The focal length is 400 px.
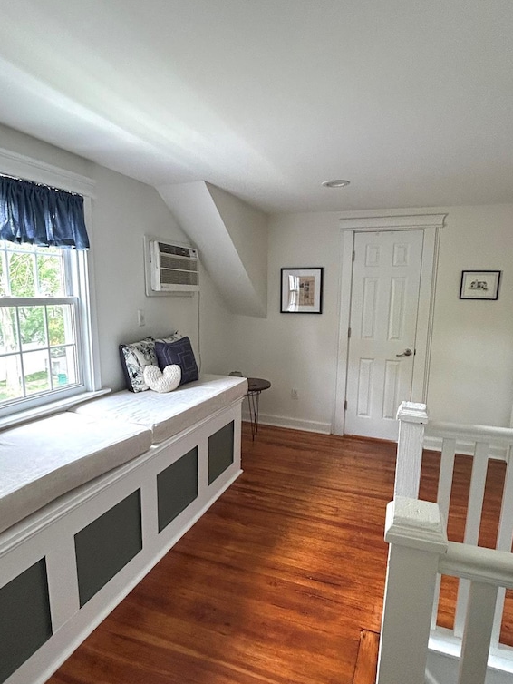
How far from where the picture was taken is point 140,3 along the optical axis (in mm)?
1095

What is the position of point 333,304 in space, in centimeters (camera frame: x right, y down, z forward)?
(79, -38, 411)

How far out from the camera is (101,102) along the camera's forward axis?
66.5 inches

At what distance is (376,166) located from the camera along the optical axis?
98.4 inches

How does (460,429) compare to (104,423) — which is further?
(104,423)

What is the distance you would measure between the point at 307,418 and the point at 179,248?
224cm

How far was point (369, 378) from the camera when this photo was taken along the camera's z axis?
13.3 feet

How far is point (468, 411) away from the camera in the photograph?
12.3 ft

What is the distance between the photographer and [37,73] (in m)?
1.46

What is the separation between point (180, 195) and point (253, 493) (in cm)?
236

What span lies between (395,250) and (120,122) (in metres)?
2.76

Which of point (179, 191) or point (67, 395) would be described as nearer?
point (67, 395)

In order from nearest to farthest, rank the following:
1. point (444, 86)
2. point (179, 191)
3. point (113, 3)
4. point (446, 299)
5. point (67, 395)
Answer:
point (113, 3)
point (444, 86)
point (67, 395)
point (179, 191)
point (446, 299)

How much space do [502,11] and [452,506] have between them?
2780 mm

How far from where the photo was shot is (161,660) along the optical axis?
160 centimetres

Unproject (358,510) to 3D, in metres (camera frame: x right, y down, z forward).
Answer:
(0.72, 1.18, 2.76)

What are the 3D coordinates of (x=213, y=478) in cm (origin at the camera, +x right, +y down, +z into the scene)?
(-31, 99, 285)

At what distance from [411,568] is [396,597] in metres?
0.08

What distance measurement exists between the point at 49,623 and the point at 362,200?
3492mm

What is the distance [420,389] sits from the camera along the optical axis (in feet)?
12.7

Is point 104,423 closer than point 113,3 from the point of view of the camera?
No

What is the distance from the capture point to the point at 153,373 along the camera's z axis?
2.82 m

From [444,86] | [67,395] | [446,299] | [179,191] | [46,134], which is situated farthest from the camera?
[446,299]
